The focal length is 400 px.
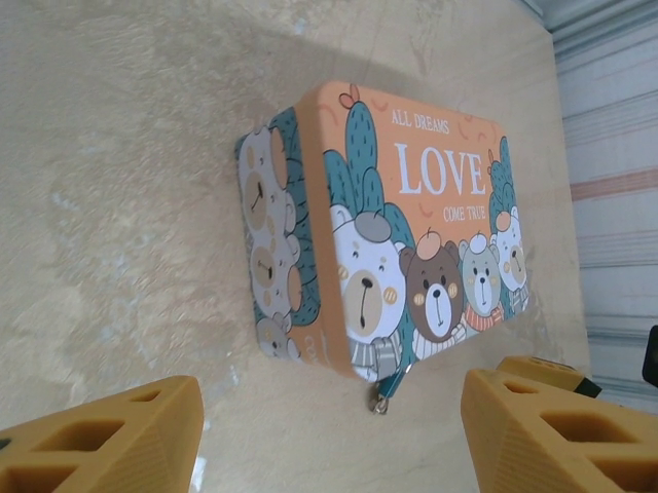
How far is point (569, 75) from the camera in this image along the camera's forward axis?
65.5 centimetres

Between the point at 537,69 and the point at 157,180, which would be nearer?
the point at 157,180

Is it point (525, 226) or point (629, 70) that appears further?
point (629, 70)

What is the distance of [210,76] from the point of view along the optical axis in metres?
0.212

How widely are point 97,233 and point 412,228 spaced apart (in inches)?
5.59

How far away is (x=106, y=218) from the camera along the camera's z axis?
6.81 inches

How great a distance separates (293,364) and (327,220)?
0.341 ft

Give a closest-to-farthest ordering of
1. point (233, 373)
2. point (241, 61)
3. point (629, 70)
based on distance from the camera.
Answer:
point (233, 373)
point (241, 61)
point (629, 70)

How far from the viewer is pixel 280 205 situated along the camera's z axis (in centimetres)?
18.9

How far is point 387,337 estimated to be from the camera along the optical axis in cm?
17.6

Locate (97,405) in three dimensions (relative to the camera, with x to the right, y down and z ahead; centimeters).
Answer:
(-4.4, 3.0, 7.6)

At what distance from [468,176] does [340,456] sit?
18.6cm

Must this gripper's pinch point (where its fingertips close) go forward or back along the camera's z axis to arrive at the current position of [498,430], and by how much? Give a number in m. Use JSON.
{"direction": "back", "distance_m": 0.017}

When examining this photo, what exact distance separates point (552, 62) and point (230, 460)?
655 millimetres

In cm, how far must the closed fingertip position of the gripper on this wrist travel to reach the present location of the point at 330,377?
16.0

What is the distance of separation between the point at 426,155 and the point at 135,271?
0.499 ft

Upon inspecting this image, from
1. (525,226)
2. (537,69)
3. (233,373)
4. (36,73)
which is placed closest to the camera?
(36,73)

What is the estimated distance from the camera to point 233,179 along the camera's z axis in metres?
0.216

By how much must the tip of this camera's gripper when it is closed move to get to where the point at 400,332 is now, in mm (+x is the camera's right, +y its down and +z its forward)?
(32, 4, 89)

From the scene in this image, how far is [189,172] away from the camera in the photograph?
20.0 centimetres

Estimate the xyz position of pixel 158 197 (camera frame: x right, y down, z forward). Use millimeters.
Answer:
(-78, -23, 189)

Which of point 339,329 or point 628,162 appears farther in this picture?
point 628,162

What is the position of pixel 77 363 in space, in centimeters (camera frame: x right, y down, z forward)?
(-10.0, 4.7, 16.1)

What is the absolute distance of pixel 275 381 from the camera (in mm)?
221

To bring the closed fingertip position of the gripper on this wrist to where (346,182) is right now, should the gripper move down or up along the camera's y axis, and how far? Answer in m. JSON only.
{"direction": "up", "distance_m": 0.061}

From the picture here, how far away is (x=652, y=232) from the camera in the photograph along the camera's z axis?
580mm

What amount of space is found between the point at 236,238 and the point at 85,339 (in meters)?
0.083
